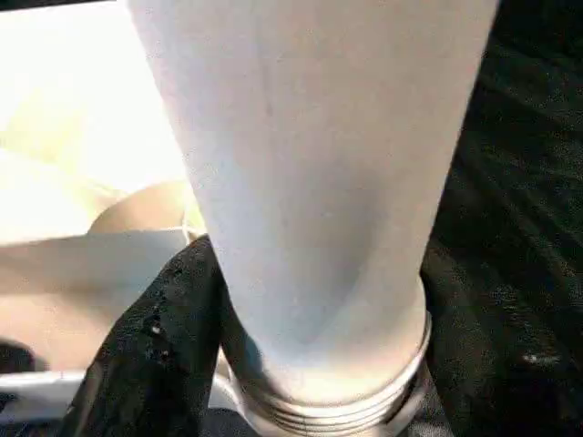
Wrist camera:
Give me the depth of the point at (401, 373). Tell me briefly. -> It's 8.0 cm away.
